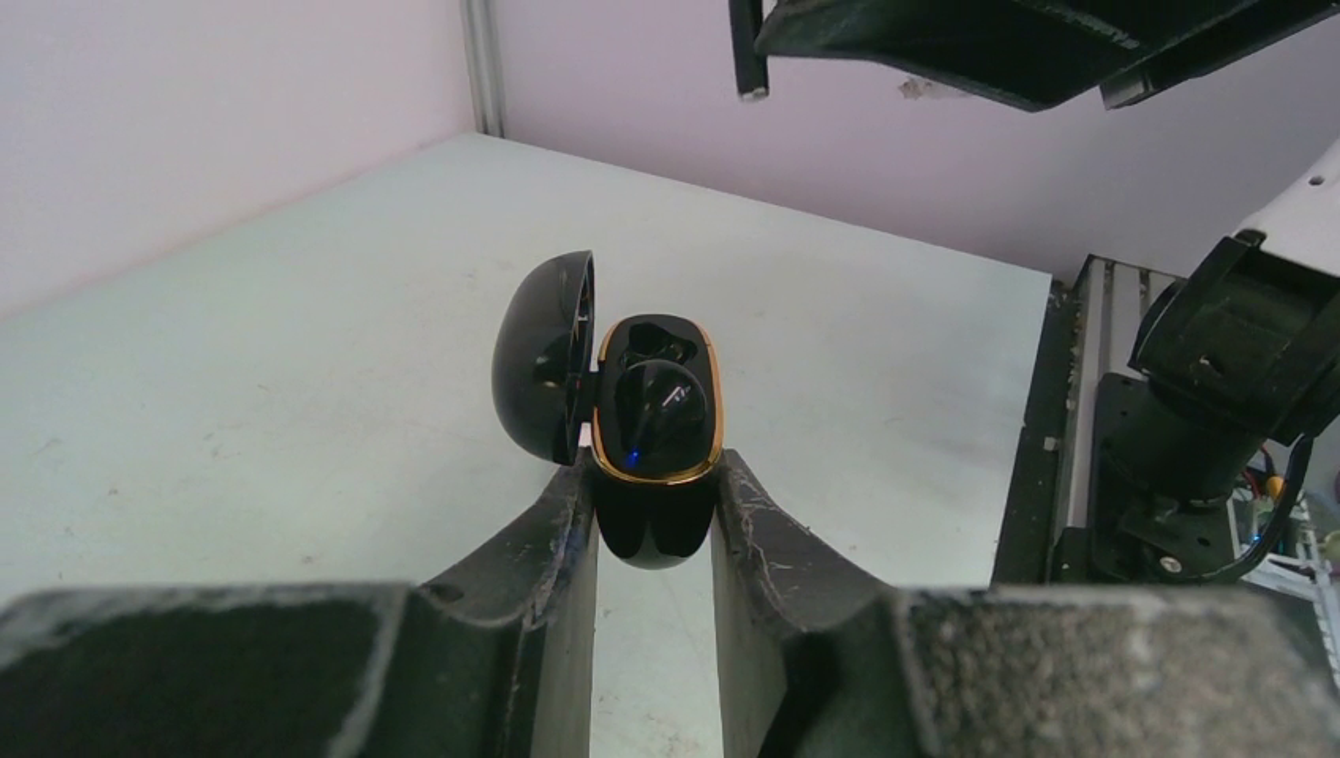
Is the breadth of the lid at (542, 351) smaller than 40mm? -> Yes.
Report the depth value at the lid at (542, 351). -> 10.9cm.
